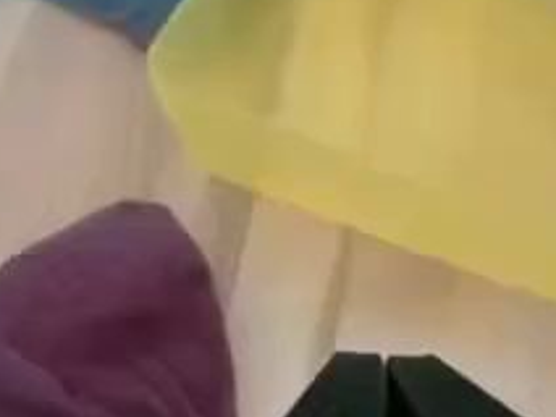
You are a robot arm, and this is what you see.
The point at 512,342 lies at roughly 0.353 meters from the camera.
Of the point at 342,211 and the point at 410,59, the shallower in depth is the point at 342,211.
From where the picture was taken, the point at 169,127 is about 0.415 meters away.
In this image, the depth of the point at 218,337 is roughly 0.334 meters.
